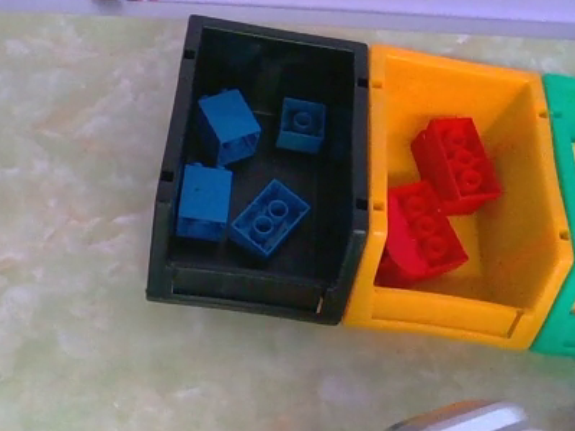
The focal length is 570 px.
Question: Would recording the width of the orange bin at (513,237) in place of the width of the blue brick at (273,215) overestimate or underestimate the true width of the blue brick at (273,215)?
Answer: overestimate

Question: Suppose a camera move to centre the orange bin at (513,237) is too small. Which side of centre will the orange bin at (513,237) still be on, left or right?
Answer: right

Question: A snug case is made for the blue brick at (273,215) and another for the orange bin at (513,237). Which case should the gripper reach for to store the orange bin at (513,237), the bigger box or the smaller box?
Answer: the bigger box

